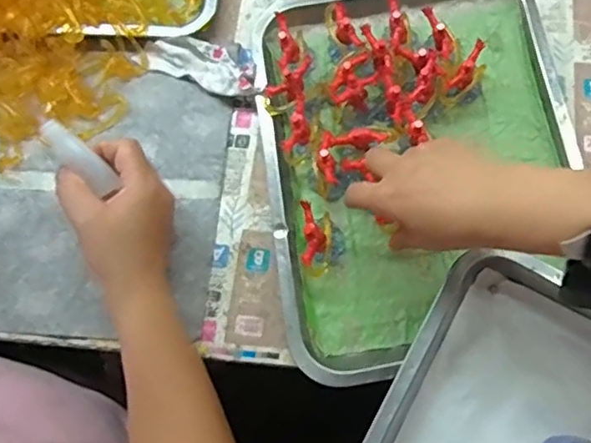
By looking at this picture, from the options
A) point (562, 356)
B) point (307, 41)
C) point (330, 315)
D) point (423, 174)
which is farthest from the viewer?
point (307, 41)

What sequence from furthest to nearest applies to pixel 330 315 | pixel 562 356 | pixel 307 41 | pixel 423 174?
pixel 307 41 > pixel 330 315 > pixel 562 356 > pixel 423 174

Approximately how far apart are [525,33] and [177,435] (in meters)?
0.442

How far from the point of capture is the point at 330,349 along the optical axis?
0.488 m

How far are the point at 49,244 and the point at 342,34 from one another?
0.312m

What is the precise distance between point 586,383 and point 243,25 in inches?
17.17

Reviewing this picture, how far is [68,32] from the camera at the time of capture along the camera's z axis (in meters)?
0.574

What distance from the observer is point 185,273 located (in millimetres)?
527

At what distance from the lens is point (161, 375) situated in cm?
45.0

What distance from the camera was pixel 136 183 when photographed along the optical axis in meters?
0.473

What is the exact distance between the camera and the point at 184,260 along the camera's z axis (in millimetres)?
530

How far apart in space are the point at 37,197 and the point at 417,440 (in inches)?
14.98

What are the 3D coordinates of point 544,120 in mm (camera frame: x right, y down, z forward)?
(218, -88, 503)

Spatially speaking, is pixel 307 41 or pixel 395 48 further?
pixel 307 41

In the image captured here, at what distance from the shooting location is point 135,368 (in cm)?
45.4

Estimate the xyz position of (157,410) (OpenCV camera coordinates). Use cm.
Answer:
(-9.4, 13.1, 44.2)

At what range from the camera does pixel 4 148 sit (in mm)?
575

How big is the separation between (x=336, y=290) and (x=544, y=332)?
0.552ft

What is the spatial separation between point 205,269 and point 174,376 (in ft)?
0.339

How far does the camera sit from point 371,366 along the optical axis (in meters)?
0.463

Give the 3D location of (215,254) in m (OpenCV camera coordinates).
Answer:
(-0.066, 0.027, 0.532)
